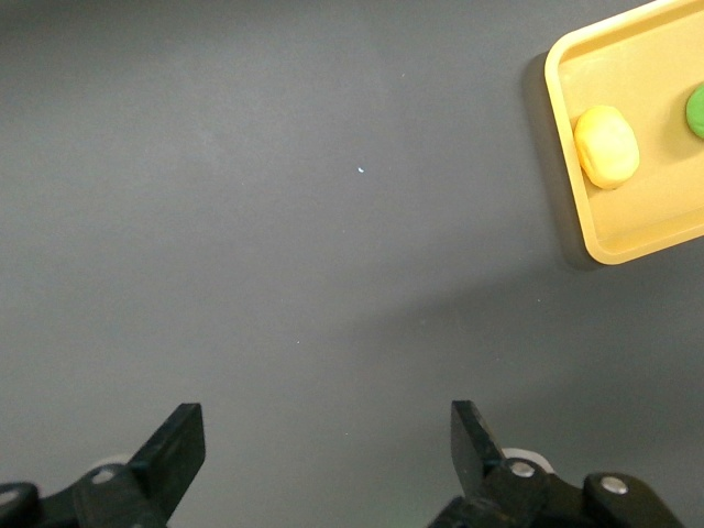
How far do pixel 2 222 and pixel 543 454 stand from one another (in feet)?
2.451

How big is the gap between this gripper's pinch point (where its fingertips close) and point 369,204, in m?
0.368

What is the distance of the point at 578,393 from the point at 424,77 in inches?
17.57

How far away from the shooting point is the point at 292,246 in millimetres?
513

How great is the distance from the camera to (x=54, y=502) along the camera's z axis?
0.339 ft

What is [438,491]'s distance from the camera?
1.930ft

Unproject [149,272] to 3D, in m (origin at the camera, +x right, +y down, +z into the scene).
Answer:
(-0.251, 0.004, 0.516)

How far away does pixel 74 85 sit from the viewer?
1.544ft

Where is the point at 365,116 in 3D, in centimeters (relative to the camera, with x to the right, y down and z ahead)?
(1.2, -17.4, 48.4)

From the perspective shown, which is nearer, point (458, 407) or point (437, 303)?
point (458, 407)

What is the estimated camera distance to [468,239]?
51.6 centimetres

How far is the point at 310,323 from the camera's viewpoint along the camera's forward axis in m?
0.534

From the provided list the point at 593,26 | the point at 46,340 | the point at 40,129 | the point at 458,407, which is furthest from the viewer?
the point at 46,340

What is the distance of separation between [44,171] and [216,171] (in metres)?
0.198

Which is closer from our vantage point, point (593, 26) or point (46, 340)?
point (593, 26)

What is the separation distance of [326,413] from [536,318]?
297 mm

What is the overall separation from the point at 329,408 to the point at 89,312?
12.77 inches

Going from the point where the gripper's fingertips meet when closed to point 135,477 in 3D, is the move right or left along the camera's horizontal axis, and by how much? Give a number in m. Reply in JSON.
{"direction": "left", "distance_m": 0.047}

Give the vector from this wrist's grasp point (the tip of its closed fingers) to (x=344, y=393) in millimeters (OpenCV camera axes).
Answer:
(-3, 100, 390)

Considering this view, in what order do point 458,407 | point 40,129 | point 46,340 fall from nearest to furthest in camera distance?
point 458,407
point 40,129
point 46,340

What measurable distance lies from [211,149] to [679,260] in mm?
584

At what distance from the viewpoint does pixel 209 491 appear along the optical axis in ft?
1.907

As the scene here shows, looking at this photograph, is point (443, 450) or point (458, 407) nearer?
point (458, 407)

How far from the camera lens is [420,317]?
53.5 centimetres

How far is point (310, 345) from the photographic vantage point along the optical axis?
1.773 ft

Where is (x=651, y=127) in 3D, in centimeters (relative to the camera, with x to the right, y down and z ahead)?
(34.4, -16.5, 49.1)

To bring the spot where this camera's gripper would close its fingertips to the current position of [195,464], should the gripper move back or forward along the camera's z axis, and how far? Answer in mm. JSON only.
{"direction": "back", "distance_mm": 20}
